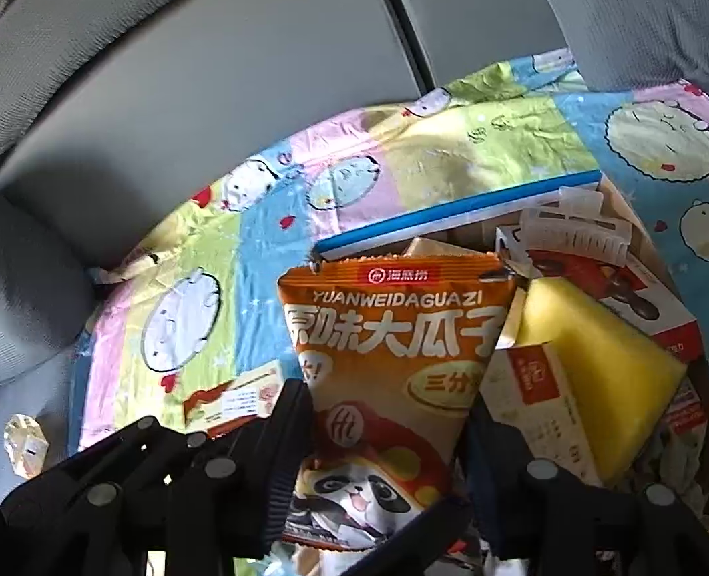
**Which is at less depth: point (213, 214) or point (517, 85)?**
point (517, 85)

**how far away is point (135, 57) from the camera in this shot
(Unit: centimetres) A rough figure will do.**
43 centimetres

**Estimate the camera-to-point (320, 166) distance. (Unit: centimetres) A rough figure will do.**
56 centimetres

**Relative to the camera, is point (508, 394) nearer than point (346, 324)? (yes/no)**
no

